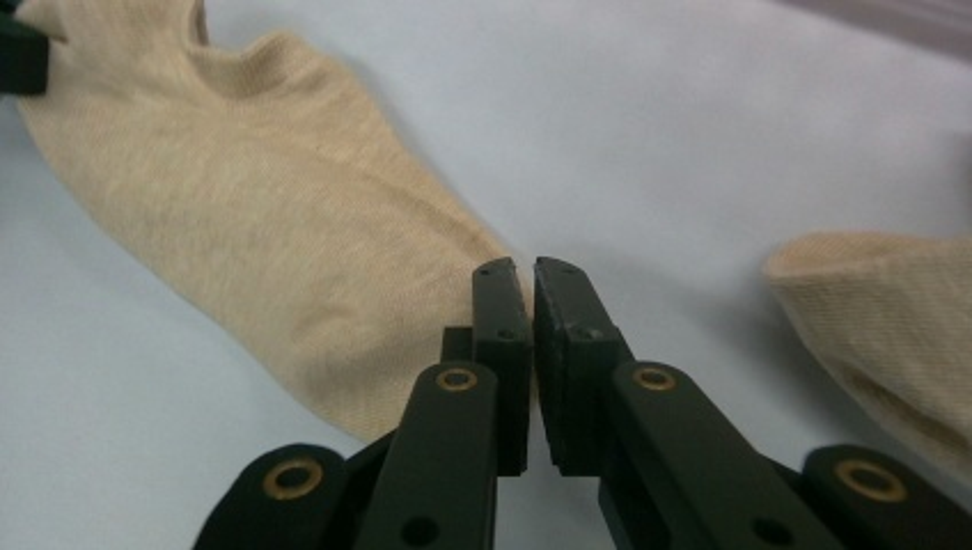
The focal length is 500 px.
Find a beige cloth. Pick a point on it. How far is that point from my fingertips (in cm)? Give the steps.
Where the fingertips would meet: at (523, 312), depth: about 11.2 cm
Beige cloth: at (228, 154), depth: about 12.2 cm
Ahead = object depth - fingertip depth = 12.2 - 11.2 = 1.0 cm
Right of the fingertips: about -7.2 cm
Down from the fingertips: about -3.8 cm
Straight-line distance = sqrt(ahead^2 + right^2 + down^2) = sqrt(1.0^2 + (-7.2)^2 + (-3.8)^2) = 8.2 cm
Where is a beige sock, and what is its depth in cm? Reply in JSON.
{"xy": [872, 289], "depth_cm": 7.8}
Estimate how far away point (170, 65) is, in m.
0.131
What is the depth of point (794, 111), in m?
0.122
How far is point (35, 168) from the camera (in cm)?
16.5
